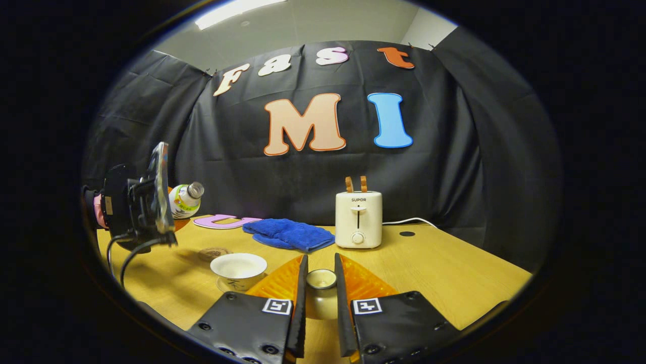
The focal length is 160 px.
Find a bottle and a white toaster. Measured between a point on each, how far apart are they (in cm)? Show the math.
Bottle: at (184, 195), depth ≈ 24.6 cm
White toaster: at (357, 219), depth ≈ 40.7 cm
Difference in the image plane ≈ 38.7 cm
Depth difference = 40.7 − 24.6 = 16.1 cm
Total distance = √(difference in the image plane² + depth difference²) = √(38.7² + 16.1²) = 41.9 cm
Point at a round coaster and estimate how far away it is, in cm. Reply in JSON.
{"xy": [209, 253], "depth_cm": 31.5}
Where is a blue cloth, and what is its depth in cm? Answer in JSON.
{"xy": [281, 233], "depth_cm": 49.5}
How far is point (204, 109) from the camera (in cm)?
81.9
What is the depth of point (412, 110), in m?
0.585
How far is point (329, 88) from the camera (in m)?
0.678
